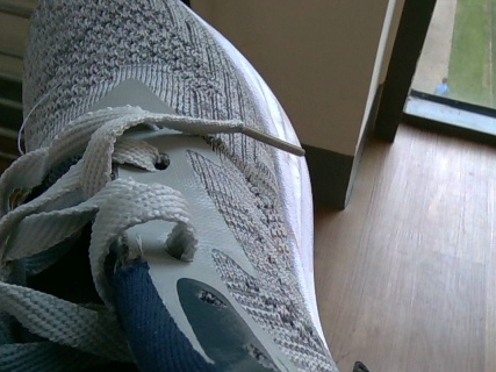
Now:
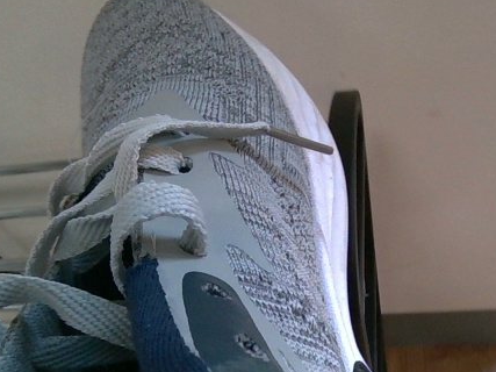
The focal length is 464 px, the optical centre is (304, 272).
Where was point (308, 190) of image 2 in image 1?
moved
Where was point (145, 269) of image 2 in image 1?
on the gripper
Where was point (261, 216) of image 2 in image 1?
moved
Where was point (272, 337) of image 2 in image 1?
moved
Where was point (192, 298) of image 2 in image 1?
on the gripper
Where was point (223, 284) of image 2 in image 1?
moved
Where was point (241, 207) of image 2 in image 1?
moved
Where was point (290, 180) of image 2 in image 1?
moved
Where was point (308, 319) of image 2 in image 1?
moved
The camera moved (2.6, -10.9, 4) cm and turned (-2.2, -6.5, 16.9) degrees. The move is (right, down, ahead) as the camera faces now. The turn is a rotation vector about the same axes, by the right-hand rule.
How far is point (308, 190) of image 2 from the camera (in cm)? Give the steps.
Same point in image 1: it moved, so can't triangulate
Depth by eye ≈ 12.5 cm
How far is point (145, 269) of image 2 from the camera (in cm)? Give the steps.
Same point in image 1: it moves with the camera, so can't triangulate
Depth by eye ≈ 7.2 cm
